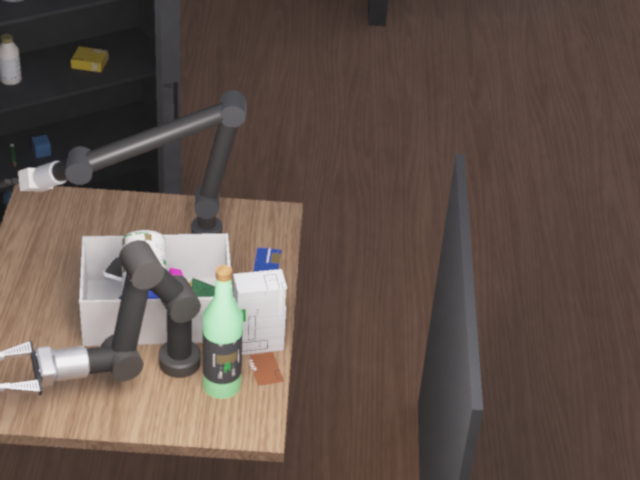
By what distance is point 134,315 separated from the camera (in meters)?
2.534

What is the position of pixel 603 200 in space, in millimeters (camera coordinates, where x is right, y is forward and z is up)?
(892, 4286, 124)

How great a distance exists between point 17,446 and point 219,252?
34.63 inches

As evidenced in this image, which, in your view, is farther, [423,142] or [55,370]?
[423,142]

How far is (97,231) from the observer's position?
3022 mm

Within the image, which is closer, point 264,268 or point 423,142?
point 264,268

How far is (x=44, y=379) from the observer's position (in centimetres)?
252.1

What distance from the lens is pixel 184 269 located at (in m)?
2.901

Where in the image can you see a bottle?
[222,339]

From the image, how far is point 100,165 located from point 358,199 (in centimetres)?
157.3

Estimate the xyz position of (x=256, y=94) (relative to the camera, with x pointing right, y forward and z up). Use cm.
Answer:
(-21.6, 462.7, 49.4)

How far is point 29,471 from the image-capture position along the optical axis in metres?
3.321

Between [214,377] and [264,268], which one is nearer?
[214,377]

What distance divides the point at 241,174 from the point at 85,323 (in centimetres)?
163.1

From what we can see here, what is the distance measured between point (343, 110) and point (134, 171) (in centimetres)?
77.3

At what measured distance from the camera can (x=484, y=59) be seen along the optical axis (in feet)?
16.015

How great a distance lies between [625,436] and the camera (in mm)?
3524

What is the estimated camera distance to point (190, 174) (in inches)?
167.91
